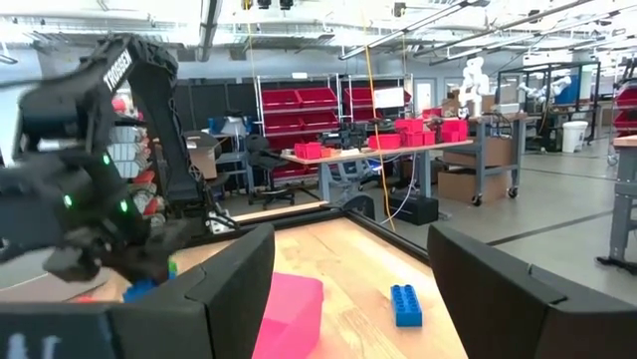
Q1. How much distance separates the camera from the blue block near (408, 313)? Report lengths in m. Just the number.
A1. 0.39

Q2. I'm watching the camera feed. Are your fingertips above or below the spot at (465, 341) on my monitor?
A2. above

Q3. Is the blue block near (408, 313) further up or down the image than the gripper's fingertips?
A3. down

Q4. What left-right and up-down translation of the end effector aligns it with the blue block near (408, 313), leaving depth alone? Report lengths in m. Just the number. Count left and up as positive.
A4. [-0.10, -0.23]

